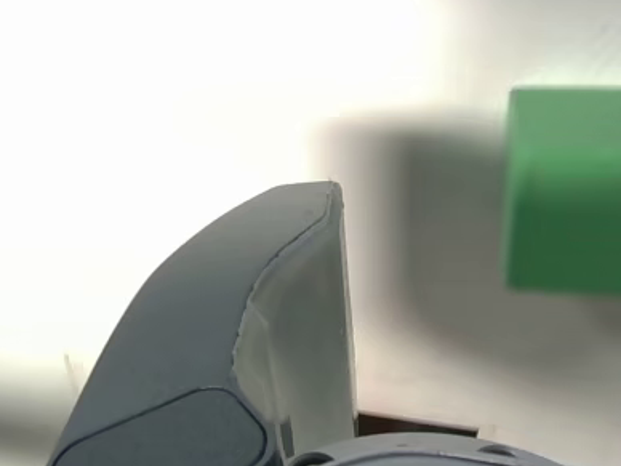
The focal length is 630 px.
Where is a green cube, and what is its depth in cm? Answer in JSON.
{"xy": [607, 164], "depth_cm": 13.5}
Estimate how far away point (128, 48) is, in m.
0.185
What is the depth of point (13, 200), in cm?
22.6
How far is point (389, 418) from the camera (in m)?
0.253
